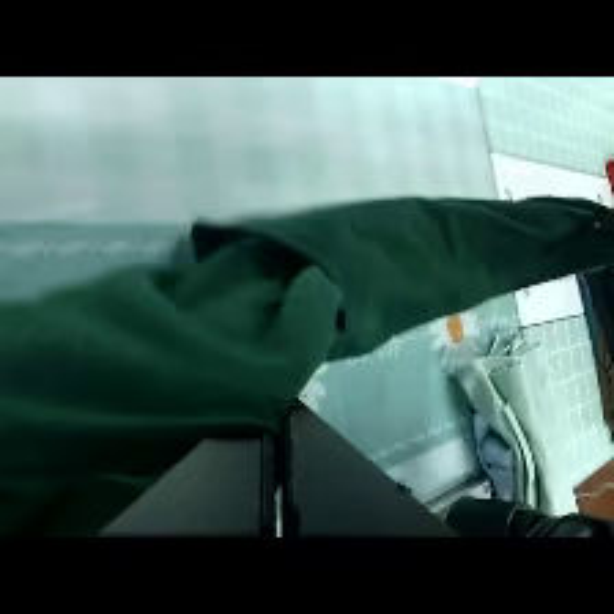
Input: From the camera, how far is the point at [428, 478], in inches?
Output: 29.1 in
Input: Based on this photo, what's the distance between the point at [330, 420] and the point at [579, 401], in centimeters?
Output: 64.6 cm
